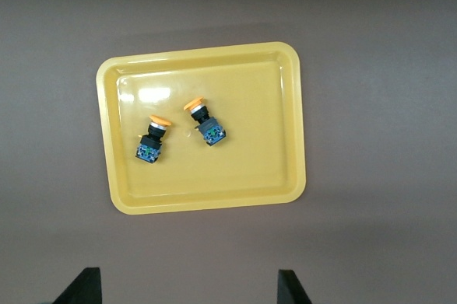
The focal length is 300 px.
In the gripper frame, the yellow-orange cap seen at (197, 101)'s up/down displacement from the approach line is 0.13 m up.
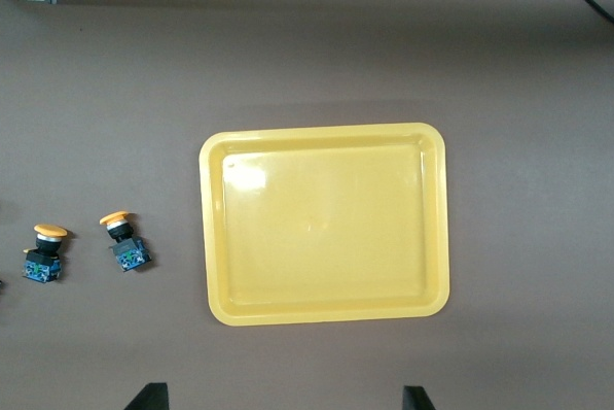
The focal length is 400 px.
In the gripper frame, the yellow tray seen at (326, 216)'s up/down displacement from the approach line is 0.06 m up.
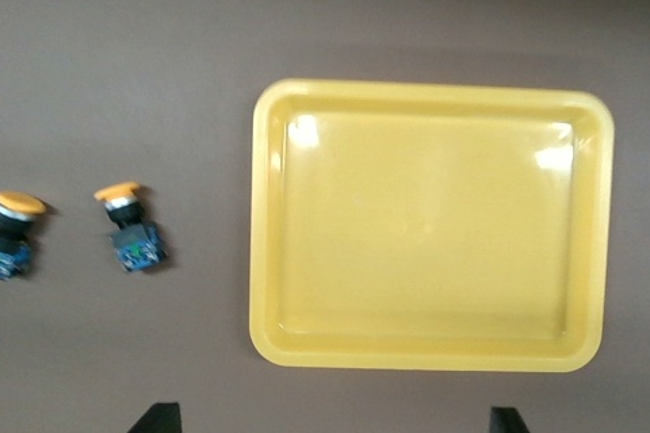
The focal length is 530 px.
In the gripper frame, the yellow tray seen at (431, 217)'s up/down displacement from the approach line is 0.03 m up.
